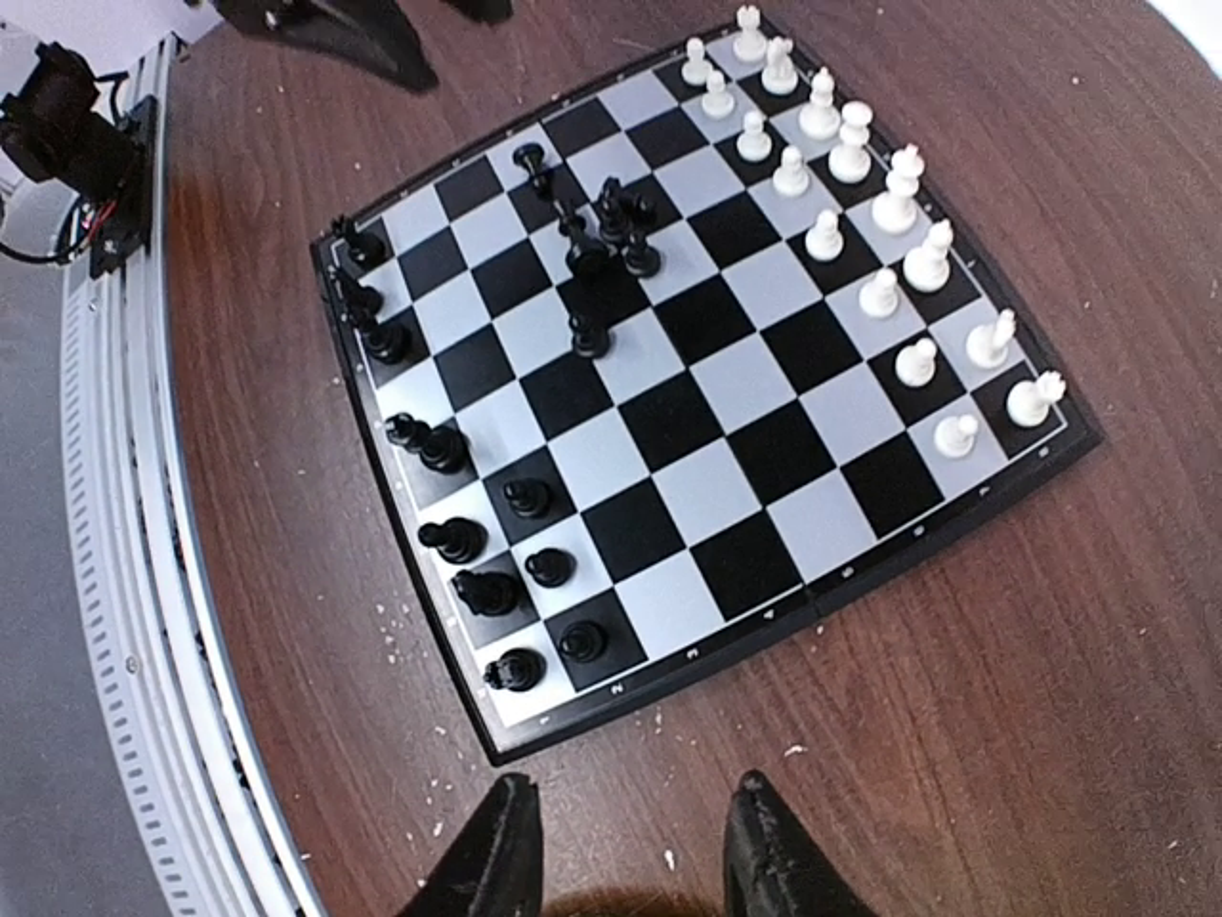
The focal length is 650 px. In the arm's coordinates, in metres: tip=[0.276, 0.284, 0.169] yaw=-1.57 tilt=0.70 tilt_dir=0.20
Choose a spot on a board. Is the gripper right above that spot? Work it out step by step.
Board: at (745, 472)
Where the gripper would land: (700, 695)
Gap right in the image ≈ 0.022 m
Gap up in the image ≈ 0.085 m
Image right, in the arm's axes = (cos(yaw), sin(yaw)) = (cos(-1.57), sin(-1.57)) = (0.001, -1.000)
Image up, in the arm's axes = (-sin(yaw), cos(yaw)) = (1.000, 0.001)
Move = gap right * image right + gap up * image up = 0.022 * (0.001, -1.000) + 0.085 * (1.000, 0.001) = (0.085, -0.022) m
Goal = tip + move = (0.276, 0.284) + (0.085, -0.022) = (0.361, 0.262) m
Distance to move = sqrt(0.085^2 + (-0.022)^2) = 0.088 m
Lined up (within 0.02 m)? 0.088 >= 0.02, so no
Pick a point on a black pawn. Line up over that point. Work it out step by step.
Black pawn: at (548, 568)
Where the gripper would land: (700, 695)
Gap right in the image ≈ -0.054 m
Gap up in the image ≈ 0.051 m
Image right, in the arm's axes = (cos(yaw), sin(yaw)) = (cos(-1.57), sin(-1.57)) = (0.001, -1.000)
Image up, in the arm's axes = (-sin(yaw), cos(yaw)) = (1.000, 0.001)
Move = gap right * image right + gap up * image up = -0.054 * (0.001, -1.000) + 0.051 * (1.000, 0.001) = (0.051, 0.054) m
Goal = tip + move = (0.276, 0.284) + (0.051, 0.054) = (0.327, 0.338) m
Distance to move = sqrt(0.051^2 + 0.054^2) = 0.074 m
Already lined up (within 0.02 m)? 0.074 >= 0.02, so no
